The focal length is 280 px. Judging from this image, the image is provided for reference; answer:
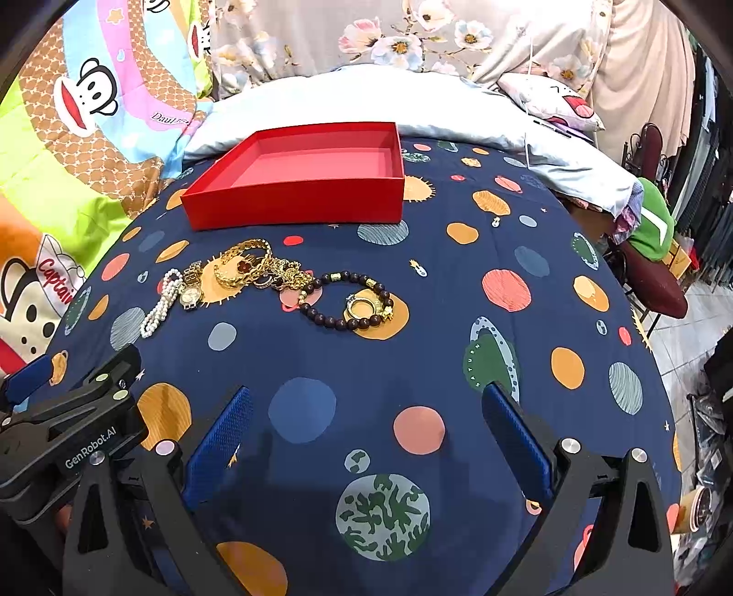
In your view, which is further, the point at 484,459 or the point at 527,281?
the point at 527,281

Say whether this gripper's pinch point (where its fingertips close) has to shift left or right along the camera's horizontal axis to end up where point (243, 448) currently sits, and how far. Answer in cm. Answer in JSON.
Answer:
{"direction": "left", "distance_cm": 7.5}

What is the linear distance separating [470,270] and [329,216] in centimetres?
14.5

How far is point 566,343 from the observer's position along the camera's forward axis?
0.613ft

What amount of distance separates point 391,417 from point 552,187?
2.027 ft

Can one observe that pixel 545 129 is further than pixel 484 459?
Yes

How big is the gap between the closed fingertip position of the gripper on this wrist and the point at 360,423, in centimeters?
4.1

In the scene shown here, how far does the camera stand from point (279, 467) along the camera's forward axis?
13.8cm

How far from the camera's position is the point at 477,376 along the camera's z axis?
0.174 meters

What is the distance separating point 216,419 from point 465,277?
211mm

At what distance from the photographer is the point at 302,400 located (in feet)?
0.541

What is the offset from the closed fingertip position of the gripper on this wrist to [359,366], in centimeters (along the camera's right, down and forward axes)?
(-0.6, 0.1, 5.1)

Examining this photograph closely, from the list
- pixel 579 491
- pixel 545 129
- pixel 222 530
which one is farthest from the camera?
pixel 545 129

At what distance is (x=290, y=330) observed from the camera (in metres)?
0.198

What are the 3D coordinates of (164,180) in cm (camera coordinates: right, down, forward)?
(-39.6, -24.9, 40.5)

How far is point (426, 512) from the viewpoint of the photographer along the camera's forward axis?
122mm

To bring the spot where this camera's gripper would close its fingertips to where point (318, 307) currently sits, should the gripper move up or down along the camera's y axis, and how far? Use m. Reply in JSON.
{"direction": "up", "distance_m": 0.037}

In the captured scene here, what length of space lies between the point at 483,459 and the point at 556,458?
0.293ft

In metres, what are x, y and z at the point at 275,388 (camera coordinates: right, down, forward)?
(-0.059, 0.051, 0.170)

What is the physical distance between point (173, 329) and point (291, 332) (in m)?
0.106

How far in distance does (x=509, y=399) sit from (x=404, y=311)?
0.398 feet

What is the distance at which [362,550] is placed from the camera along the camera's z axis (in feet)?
0.357

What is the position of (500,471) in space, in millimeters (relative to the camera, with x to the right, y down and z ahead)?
(78, 96, 134)

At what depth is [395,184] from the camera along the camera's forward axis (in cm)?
24.0

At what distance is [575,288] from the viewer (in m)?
0.226

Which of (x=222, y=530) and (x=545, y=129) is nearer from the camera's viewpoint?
(x=222, y=530)

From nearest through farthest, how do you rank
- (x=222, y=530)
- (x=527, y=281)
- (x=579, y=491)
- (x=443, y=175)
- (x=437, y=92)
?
1. (x=579, y=491)
2. (x=222, y=530)
3. (x=527, y=281)
4. (x=443, y=175)
5. (x=437, y=92)
